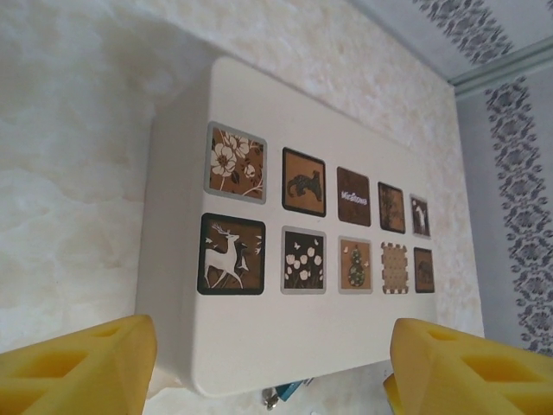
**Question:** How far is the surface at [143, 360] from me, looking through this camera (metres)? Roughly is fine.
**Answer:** About 0.09 metres

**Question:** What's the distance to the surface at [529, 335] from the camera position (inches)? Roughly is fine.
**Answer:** About 23 inches

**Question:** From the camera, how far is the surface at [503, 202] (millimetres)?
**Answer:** About 650 millimetres

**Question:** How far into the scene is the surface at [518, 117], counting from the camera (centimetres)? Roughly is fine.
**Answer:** About 65 centimetres

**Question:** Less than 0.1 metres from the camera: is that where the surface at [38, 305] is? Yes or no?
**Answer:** No

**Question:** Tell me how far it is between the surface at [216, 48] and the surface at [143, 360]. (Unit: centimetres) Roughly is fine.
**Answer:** About 27 centimetres

